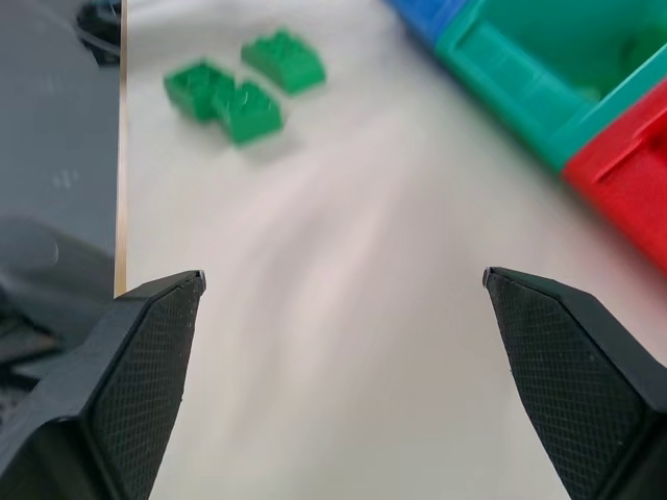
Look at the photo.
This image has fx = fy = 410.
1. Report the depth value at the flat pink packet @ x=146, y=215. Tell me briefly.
I can't find the flat pink packet in this picture.
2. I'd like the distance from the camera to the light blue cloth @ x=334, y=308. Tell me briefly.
There isn't a light blue cloth in this view.
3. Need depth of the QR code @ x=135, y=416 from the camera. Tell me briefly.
This photo doesn't show any QR code.
